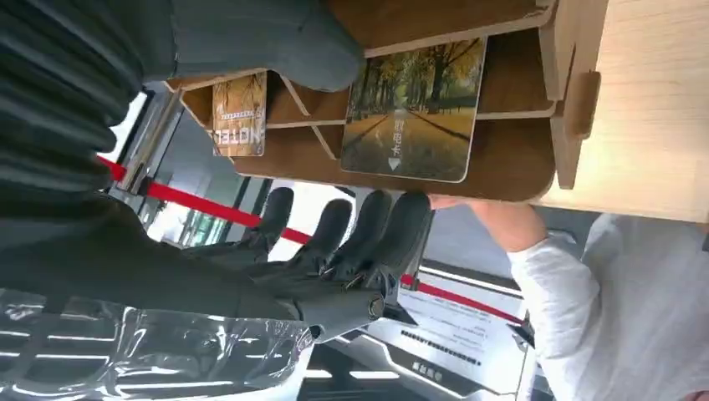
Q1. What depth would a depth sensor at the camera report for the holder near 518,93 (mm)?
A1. 101 mm

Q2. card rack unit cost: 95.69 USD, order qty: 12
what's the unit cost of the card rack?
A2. 95.69 USD

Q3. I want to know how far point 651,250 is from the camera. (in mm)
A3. 608 mm

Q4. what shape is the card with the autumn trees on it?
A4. rectangle with rounded corners

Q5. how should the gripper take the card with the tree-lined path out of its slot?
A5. Pinch it gently by the edges and slide it straight out without bending it.

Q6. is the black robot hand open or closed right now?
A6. open, fingers extended

